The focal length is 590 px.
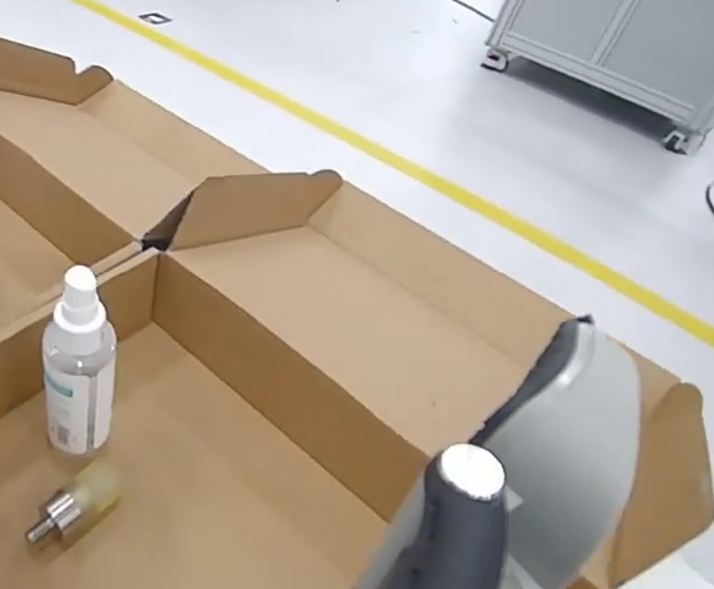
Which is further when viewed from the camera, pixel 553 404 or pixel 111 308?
pixel 111 308

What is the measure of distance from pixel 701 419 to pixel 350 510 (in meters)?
0.236

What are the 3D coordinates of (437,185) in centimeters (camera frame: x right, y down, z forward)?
(21.7, -31.5, 182.2)

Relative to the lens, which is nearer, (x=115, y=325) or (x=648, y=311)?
(x=115, y=325)

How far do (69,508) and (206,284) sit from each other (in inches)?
6.38

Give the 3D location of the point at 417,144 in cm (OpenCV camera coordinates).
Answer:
(17.8, -47.3, 197.7)

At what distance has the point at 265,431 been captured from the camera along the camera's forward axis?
0.389 m

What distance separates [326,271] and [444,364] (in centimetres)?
11.5

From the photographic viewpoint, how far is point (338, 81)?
7.108 feet

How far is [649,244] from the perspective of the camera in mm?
1920

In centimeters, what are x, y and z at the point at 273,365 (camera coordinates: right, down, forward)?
(-5.3, 4.5, 37.4)

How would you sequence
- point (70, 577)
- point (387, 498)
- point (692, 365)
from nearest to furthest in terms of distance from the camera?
point (70, 577) → point (387, 498) → point (692, 365)

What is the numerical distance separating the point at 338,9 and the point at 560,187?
1.379 metres

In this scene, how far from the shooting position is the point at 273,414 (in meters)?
0.391

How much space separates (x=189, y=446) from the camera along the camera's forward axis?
1.184 ft

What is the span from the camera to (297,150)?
175.3cm

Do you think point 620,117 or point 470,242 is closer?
point 470,242

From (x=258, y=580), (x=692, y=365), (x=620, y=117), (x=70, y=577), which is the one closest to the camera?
(x=70, y=577)

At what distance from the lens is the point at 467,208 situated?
1.780 m

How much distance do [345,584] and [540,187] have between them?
1.801 meters

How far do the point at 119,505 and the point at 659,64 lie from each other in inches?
96.74

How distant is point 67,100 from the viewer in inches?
24.04

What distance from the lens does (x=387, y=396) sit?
0.370m
